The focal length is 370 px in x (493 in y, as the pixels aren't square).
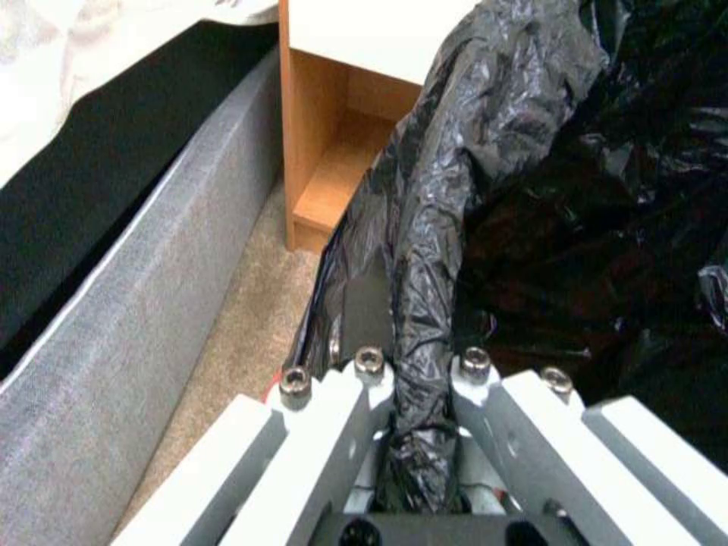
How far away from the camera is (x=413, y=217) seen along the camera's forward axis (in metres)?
0.11

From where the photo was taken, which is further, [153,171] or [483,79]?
[153,171]

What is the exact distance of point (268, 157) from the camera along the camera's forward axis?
698 mm

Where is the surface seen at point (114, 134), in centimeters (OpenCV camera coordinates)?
(-24.9, -10.3, 36.2)

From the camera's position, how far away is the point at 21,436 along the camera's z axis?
0.939 ft

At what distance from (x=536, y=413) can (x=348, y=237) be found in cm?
8.9

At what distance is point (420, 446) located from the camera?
92mm

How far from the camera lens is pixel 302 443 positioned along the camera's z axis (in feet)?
0.24

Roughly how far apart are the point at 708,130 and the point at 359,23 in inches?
13.76

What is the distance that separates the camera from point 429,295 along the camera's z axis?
0.10 metres

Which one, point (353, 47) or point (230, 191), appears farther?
point (230, 191)

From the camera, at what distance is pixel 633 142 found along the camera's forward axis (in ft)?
0.55

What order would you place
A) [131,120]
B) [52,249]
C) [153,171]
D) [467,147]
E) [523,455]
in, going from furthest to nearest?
1. [153,171]
2. [131,120]
3. [52,249]
4. [467,147]
5. [523,455]

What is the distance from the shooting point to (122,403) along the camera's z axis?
1.248 ft

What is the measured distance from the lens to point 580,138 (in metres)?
0.17

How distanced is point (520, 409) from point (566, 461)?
0.042 ft

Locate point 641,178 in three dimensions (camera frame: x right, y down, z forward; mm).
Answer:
(130, -33, 174)

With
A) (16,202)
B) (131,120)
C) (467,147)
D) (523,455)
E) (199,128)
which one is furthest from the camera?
(199,128)

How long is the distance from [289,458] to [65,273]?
0.39 metres

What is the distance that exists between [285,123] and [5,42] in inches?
14.05

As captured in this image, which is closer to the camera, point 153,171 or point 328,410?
point 328,410

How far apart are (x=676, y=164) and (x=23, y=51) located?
1.139ft

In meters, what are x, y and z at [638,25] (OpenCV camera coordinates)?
(0.105, -0.071, 0.141)
